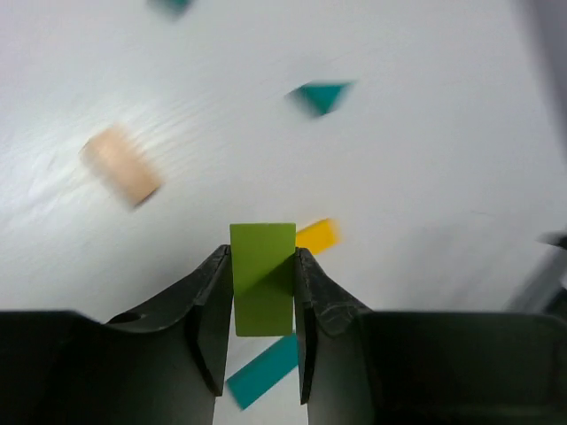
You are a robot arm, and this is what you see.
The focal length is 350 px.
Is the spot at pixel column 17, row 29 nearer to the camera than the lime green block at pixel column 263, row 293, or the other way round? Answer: lime green block at pixel column 263, row 293
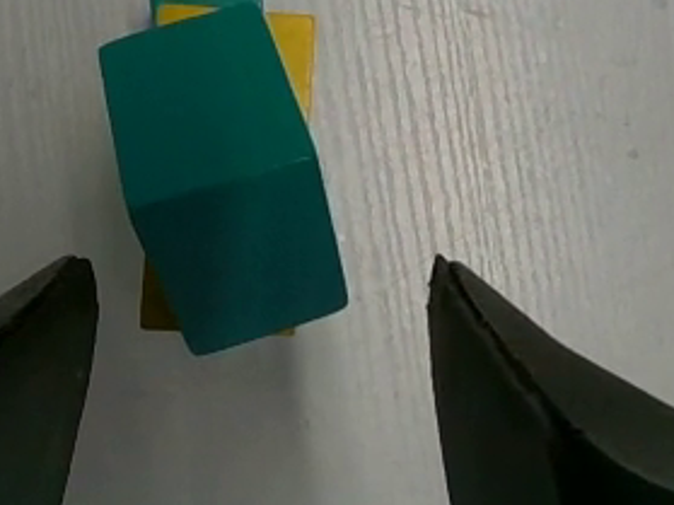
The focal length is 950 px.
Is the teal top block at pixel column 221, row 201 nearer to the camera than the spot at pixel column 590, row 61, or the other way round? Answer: teal top block at pixel column 221, row 201
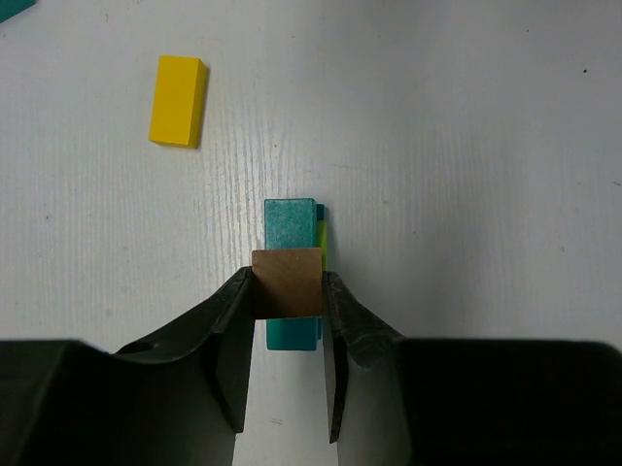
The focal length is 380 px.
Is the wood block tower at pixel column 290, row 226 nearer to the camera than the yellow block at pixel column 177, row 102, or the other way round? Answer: wood block tower
